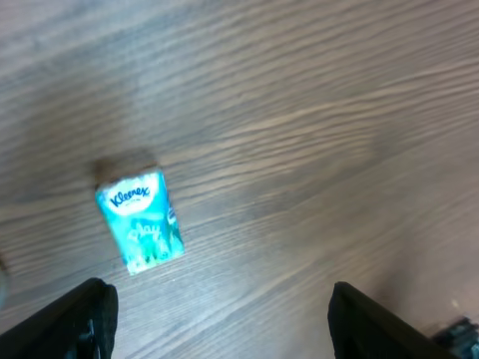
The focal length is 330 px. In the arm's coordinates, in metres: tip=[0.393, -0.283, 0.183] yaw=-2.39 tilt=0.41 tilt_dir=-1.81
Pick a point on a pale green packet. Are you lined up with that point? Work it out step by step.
Pale green packet: at (133, 199)
Where the gripper would land: (149, 176)
Gap right in the picture ≈ -0.013 m
Gap up in the picture ≈ -0.017 m
Picture right, in the arm's axes = (cos(yaw), sin(yaw)) = (cos(-2.39), sin(-2.39)) = (-0.731, -0.683)
Picture up, in the arm's axes = (-sin(yaw), cos(yaw)) = (0.683, -0.731)
Move = gap right · picture right + gap up · picture up = -0.013 · (-0.731, -0.683) + (-0.017) · (0.683, -0.731) = (-0.002, 0.021) m
Goal = tip + move = (0.393, -0.283) + (-0.002, 0.021) = (0.391, -0.262) m
Length of the move = √((-0.002)² + 0.021²) = 0.021 m
Lined up (within 0.02 m)? 0.021 ≥ 0.02, so no
